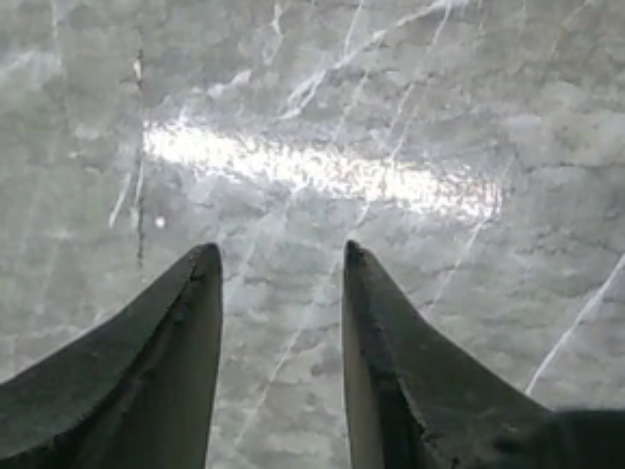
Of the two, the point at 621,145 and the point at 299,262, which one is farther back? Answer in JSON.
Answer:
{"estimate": "point at 299,262"}
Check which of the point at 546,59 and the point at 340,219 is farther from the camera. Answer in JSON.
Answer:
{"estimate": "point at 340,219"}
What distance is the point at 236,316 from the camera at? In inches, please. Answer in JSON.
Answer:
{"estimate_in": 12.3}
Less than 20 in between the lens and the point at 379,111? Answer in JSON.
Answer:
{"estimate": true}
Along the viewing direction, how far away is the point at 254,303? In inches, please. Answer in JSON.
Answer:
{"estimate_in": 12.1}
